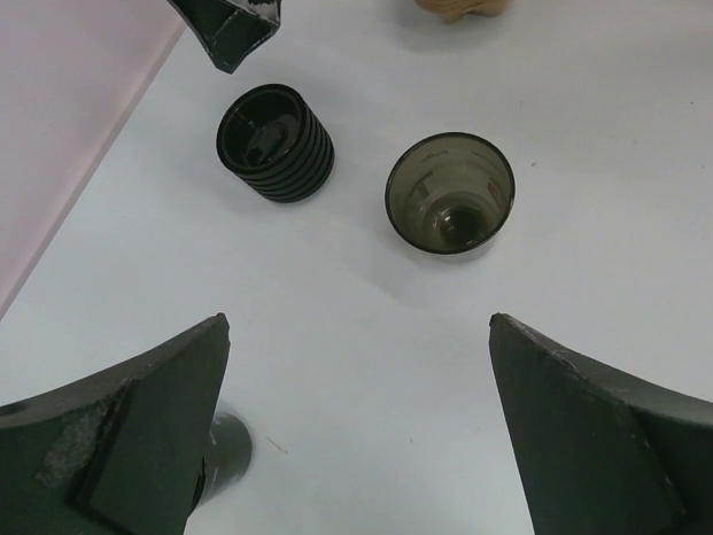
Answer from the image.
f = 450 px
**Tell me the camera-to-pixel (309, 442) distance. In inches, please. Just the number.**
15.5

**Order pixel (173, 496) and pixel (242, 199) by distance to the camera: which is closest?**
pixel (173, 496)

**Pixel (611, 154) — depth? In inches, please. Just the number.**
14.5

